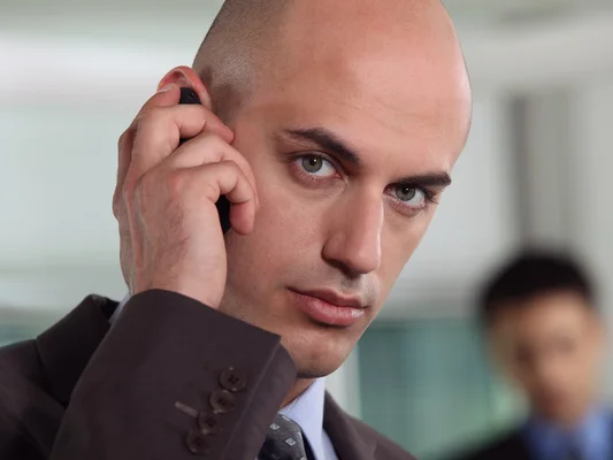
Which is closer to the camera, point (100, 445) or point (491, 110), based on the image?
point (100, 445)

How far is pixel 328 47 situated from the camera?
3.72ft

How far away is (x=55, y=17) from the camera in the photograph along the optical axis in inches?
166

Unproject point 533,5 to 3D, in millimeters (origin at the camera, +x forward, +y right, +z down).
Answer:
(4570, 899, -893)

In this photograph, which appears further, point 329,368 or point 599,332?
point 599,332

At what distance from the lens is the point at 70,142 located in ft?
14.7

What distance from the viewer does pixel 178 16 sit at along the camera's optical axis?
14.0 feet

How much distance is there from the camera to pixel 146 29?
4397 mm

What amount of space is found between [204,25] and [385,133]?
338 cm

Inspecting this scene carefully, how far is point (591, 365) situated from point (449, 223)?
143 cm

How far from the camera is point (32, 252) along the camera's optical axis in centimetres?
460

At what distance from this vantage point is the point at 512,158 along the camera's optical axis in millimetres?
5136

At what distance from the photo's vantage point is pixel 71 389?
1.08 meters

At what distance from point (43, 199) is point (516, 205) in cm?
208

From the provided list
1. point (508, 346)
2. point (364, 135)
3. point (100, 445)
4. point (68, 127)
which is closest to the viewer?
point (100, 445)

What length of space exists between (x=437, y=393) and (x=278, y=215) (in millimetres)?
4257

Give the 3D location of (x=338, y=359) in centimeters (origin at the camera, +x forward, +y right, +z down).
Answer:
(112, 3, 13)

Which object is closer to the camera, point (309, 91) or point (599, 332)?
point (309, 91)

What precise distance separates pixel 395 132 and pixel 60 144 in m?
3.53

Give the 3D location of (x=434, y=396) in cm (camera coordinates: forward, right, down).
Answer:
(524, 58, 76)

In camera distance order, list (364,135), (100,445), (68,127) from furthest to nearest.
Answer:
(68,127) → (364,135) → (100,445)

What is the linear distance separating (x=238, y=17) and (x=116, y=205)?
9.8 inches

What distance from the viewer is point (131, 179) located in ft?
3.59
